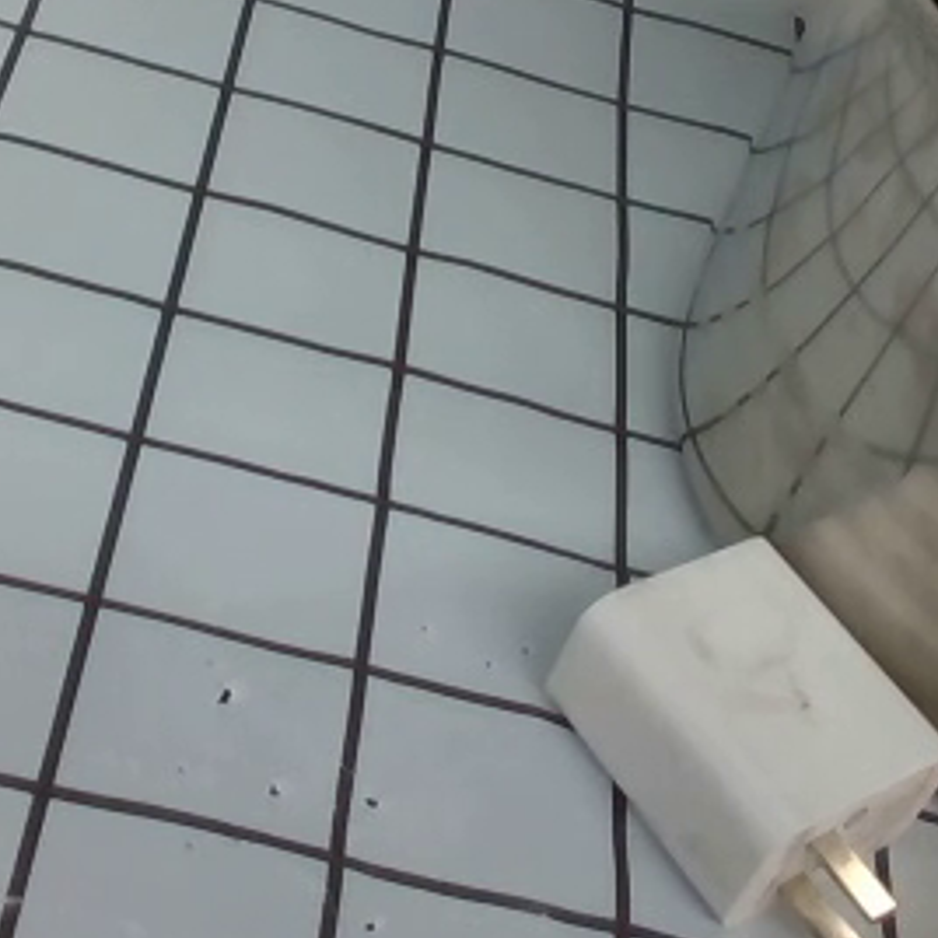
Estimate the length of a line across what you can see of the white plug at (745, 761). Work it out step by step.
Real size: about 5.0 cm
Opposite edges: (658, 838), (866, 656)
Size in the image = sqrt((866 - 658)^2 + (838 - 656)^2) = 276 px
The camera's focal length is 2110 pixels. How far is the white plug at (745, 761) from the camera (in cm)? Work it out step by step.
Distance from the camera = focal length * real size / size in the image = 2110 * 5.0 / 276 = 38.2 cm
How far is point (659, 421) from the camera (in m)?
0.468
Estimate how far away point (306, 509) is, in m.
0.418
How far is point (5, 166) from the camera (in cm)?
47.3
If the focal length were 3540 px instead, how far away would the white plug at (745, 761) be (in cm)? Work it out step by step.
Distance from the camera = focal length * real size / size in the image = 3540 * 5.0 / 276 = 64.1 cm
